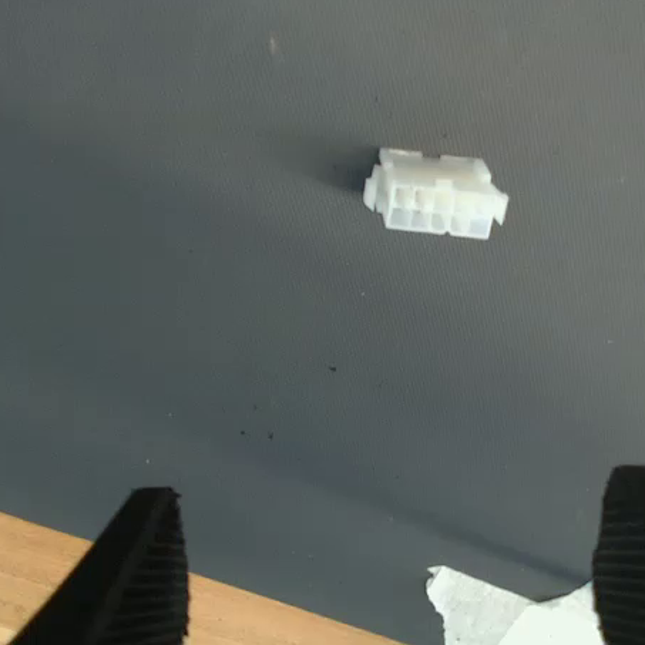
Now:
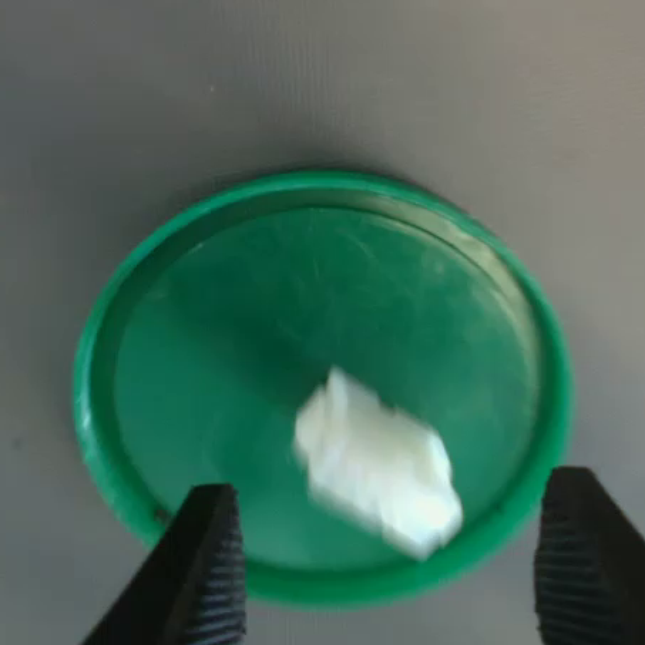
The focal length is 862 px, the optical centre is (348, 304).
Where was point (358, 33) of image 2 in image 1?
out of view
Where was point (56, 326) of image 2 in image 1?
out of view
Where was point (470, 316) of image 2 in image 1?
out of view
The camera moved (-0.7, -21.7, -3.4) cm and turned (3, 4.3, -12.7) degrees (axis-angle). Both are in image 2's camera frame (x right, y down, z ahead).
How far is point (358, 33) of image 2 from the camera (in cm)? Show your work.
Match in image 1: out of view, so can't triangulate
Depth ≈ 13.2 cm
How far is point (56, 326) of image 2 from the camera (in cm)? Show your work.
Match in image 1: out of view, so can't triangulate
Depth ≈ 15.3 cm
